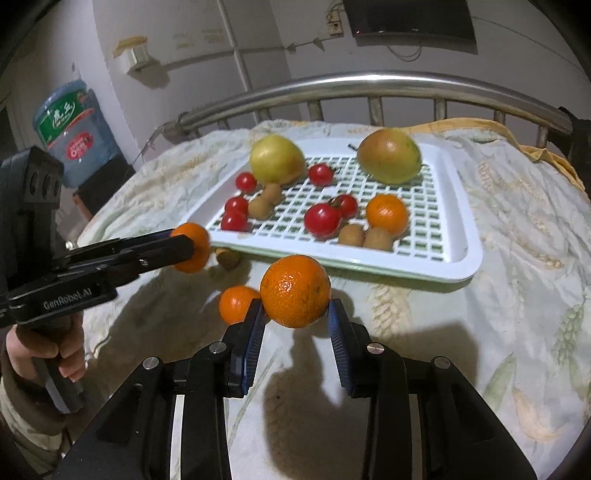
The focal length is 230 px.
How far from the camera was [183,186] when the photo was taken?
0.409 m

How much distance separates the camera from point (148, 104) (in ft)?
1.803

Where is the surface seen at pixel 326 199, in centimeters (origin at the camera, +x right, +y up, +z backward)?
(3.9, 5.6, -26.3)

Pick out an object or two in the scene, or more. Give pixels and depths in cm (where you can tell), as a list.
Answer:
- small brown fruit (228, 257): 21.8 cm
- water bottle (73, 133)

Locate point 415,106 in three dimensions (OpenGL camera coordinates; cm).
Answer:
(73.0, 84.5, -102.7)

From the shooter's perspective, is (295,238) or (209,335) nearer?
(209,335)

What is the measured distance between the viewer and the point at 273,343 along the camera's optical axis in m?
0.160

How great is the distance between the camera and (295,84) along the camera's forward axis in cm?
41.3

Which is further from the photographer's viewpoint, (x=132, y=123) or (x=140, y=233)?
(x=132, y=123)

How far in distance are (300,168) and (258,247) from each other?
150 millimetres

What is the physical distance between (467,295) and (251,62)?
4.391ft

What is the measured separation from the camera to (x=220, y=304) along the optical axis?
16.8 cm

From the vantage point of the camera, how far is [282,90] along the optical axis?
43.1 cm

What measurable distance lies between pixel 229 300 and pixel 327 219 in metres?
0.106

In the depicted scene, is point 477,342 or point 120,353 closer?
point 477,342

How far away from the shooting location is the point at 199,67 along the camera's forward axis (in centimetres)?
66.7

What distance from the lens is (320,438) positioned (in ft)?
0.337

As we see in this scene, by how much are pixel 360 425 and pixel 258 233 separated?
203 mm
